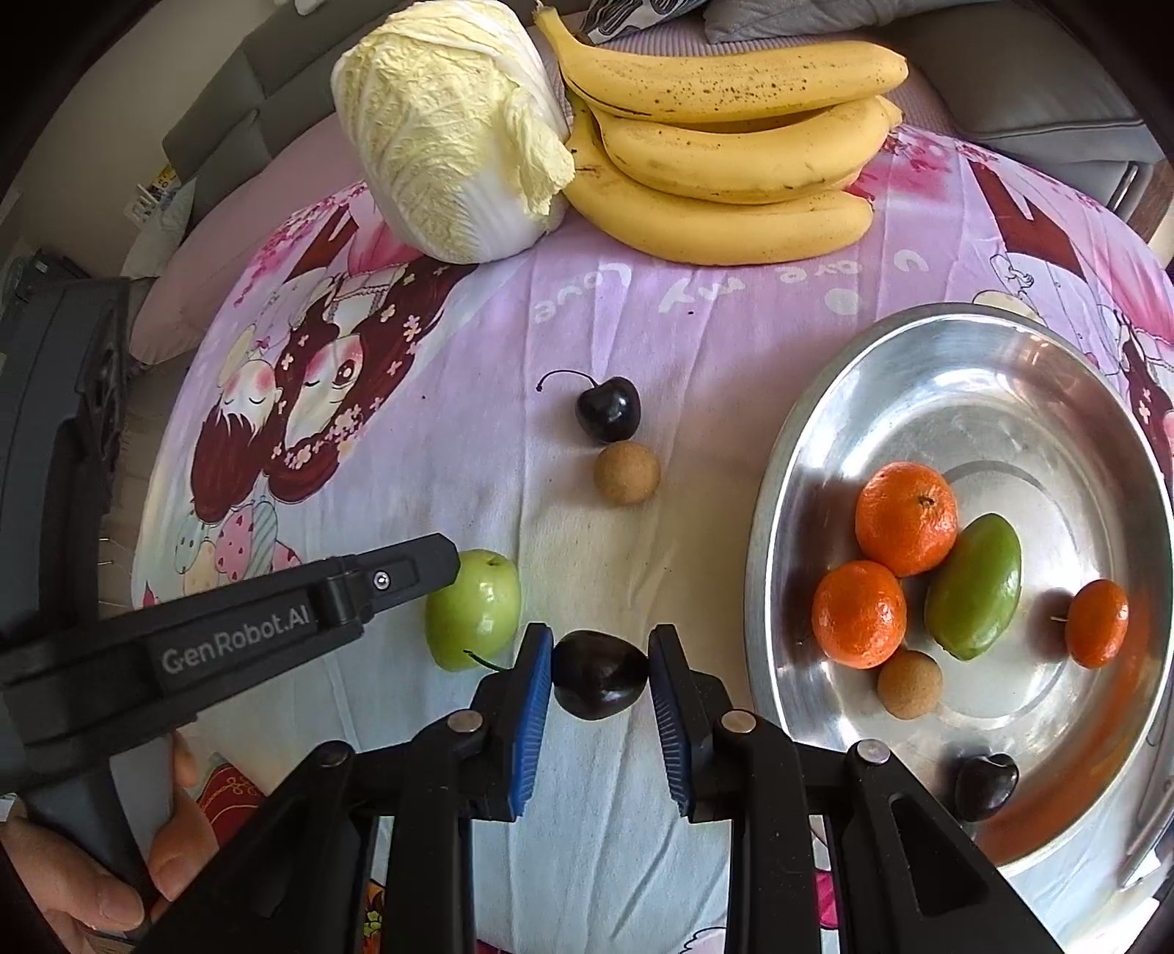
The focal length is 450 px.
Any idea how wide the tan round fruit at x=625, y=468 is?
=> Maybe 0.026m.
Does the shallow metal tray at x=968, y=415 or the green oval fruit at x=972, y=597 sit farther from the camera?
=> The shallow metal tray is further.
Calculate the distance from the tan round fruit at x=625, y=468 to the green oval fruit at x=972, y=597.
=> It comes to 0.140m.
Estimate the distance between the camera and the tan round fruit at x=625, y=468.
=> About 0.174m.
